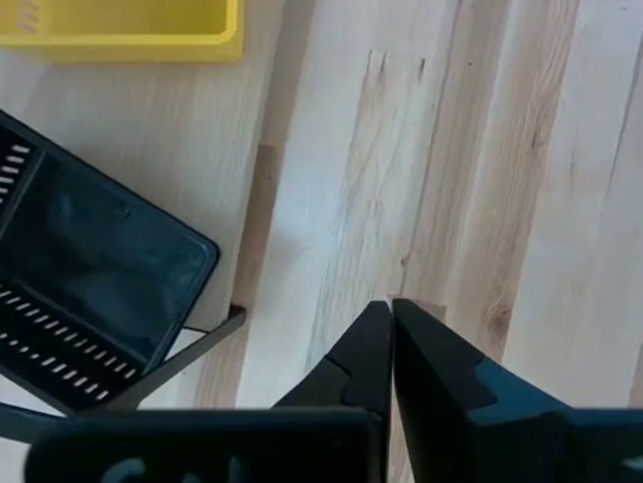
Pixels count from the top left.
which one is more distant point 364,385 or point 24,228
point 24,228
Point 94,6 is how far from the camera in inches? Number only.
11.5
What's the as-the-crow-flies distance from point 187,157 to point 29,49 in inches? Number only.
4.1
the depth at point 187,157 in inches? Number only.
11.3
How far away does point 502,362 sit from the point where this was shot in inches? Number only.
11.9
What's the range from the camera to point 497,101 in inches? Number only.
11.8
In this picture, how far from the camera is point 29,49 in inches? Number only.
10.6
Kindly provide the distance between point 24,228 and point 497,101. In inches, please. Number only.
12.5
